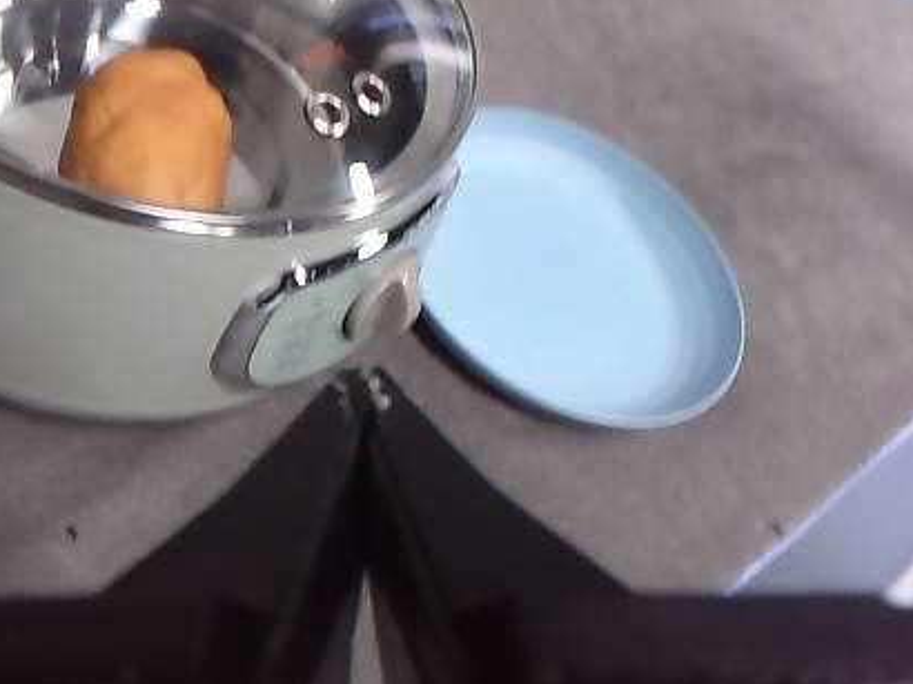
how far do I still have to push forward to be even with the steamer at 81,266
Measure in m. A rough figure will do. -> 0.16 meters
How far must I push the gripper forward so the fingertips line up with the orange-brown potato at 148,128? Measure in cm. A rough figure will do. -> 23 centimeters
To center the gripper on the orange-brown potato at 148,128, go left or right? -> left
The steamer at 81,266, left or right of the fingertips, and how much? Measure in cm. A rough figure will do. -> left 8 centimeters
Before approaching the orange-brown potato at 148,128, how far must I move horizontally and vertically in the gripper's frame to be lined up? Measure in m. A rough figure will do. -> left 0.08 meters / down 0.03 meters
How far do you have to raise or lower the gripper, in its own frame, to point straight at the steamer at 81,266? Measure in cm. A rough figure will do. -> down 5 centimeters
